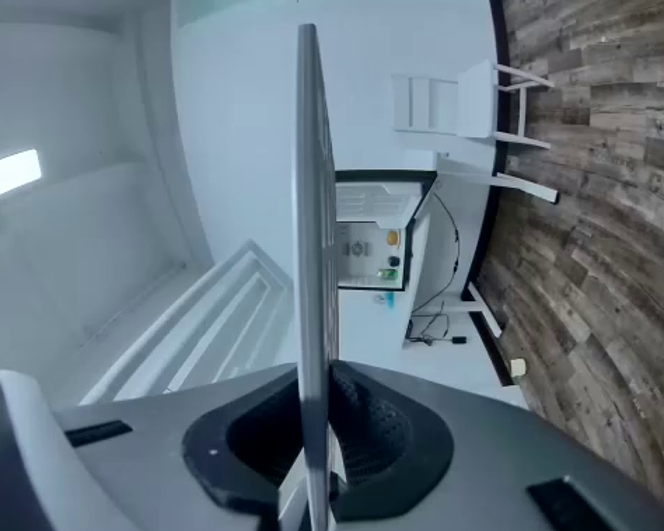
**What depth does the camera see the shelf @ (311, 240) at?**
7.5 cm.

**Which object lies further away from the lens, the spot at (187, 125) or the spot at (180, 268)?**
The farther one is the spot at (180, 268).

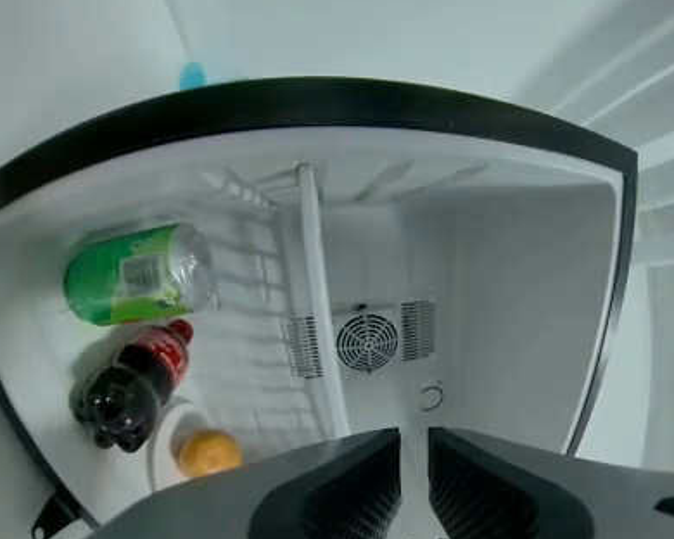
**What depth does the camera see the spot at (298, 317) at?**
32.6 cm.

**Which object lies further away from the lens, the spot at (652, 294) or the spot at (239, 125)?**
The farther one is the spot at (652, 294).

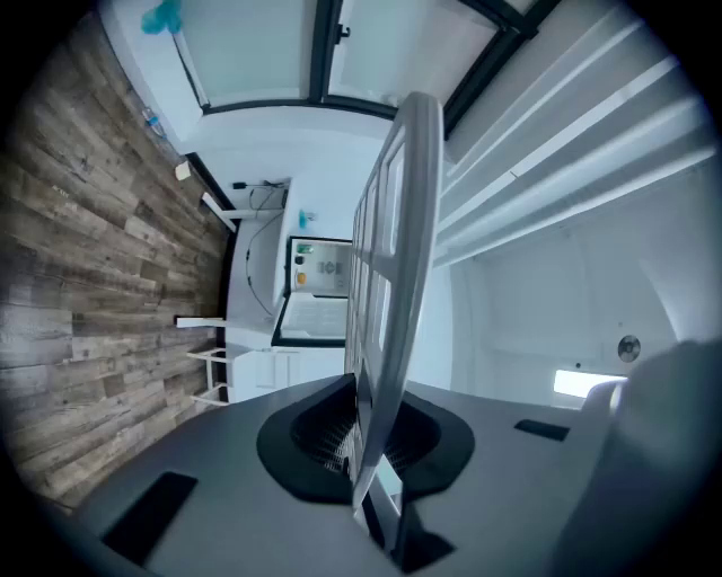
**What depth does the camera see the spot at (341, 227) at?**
164.7 cm.

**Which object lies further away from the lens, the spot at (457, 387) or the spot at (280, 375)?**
The farther one is the spot at (457, 387).

